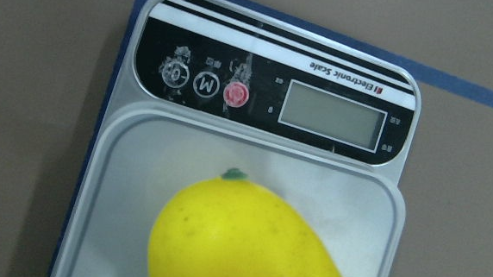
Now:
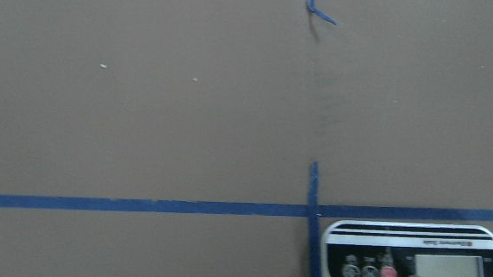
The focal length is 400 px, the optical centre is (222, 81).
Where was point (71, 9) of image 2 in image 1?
out of view
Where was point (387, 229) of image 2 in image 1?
[259, 26]
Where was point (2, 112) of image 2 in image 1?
out of view
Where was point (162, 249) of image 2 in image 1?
out of view
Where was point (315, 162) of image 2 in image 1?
out of view
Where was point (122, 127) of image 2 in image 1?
out of view
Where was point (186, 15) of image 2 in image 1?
out of view
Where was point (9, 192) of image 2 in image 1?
out of view
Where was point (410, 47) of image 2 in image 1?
out of view
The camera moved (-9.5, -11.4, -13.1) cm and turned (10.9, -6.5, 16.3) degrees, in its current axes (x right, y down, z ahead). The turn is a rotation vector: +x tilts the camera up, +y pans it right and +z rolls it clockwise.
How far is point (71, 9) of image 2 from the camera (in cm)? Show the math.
Same point in image 1: out of view, so can't triangulate
Depth by eye ≈ 35.4 cm
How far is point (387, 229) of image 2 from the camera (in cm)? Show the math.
Same point in image 1: (259, 26)
Lens distortion: small
With the camera's turn undone = (259, 26) rotated by (-10.9, 6.5, -16.3) degrees = (298, 87)
Shift in y = 87 - 229 = -142 px
Pixels from centre = 87 - 81 = 6 px
Depth = (focal length * move down - pixels from centre * move ahead) / shift = (400 * (-11.4) - 6 * (-13.1)) / (-142) = (-4560 - (-78.6)) / (-142) = -4481.4 / (-142) = 31.6 cm
